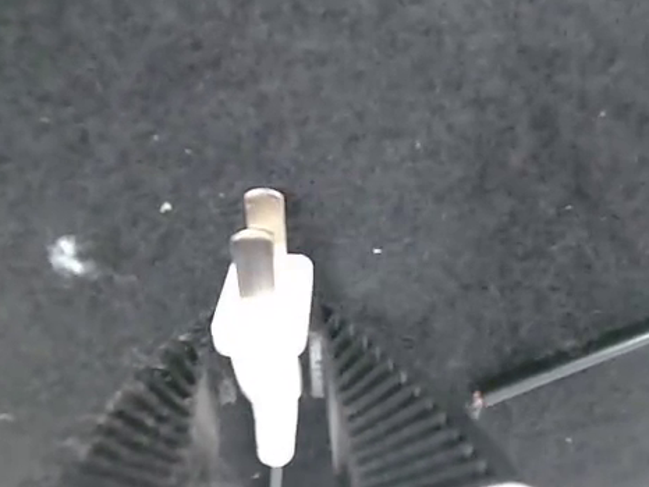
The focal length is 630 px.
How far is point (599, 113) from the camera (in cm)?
11.1
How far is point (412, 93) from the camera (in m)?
0.105
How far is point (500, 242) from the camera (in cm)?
11.7
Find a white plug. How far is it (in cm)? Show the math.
Position in the image: (261, 316)
Edges: (212, 321), (307, 332)
Size in the image = √((307 - 212)² + (332 - 321)²) = 96 px
Physical size ≈ 1.6 cm
Depth = focal length · physical size / size in the image = 630 · 1.6 / 96 = 10.5 cm
